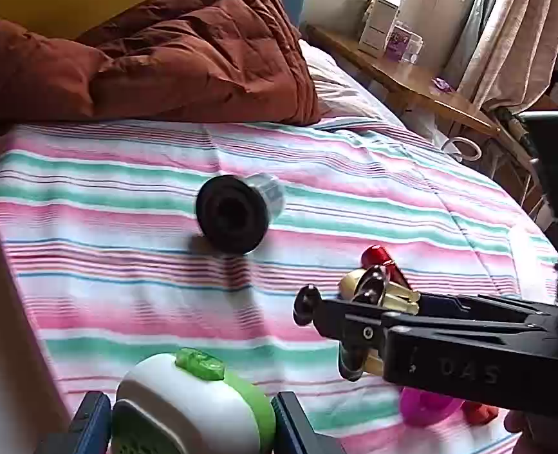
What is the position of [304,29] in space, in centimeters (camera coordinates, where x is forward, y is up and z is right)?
(125.0, 68.2, 12.1)

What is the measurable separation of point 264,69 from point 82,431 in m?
0.487

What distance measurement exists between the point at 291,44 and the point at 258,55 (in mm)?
85

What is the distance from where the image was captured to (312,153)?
46.9 centimetres

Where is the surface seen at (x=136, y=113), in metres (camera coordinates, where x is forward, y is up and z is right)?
(0.386, 0.124, -0.142)

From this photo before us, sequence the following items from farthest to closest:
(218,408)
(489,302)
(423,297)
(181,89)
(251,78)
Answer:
(251,78) > (181,89) > (423,297) > (489,302) > (218,408)

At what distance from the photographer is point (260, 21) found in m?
0.529

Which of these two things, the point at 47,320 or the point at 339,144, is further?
the point at 339,144

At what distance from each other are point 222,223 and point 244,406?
20.4 centimetres

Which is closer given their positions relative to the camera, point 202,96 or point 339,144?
point 202,96

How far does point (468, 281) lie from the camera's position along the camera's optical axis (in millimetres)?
412

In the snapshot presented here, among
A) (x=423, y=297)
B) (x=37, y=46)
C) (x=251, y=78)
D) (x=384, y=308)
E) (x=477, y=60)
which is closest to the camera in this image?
(x=384, y=308)

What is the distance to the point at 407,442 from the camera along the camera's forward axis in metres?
0.226

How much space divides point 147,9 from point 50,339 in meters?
0.570

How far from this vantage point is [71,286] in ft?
0.709

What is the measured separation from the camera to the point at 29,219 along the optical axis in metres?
0.245

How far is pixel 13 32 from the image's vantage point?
0.933ft

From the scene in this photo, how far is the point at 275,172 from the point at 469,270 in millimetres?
251

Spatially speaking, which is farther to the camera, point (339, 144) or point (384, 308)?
point (339, 144)

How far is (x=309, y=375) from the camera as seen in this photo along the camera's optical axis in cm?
23.9

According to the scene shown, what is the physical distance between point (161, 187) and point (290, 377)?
0.191 m

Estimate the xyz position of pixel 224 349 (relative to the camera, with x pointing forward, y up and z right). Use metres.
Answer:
(0.229, -0.074, -0.032)

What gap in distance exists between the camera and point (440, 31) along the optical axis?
1.497 meters
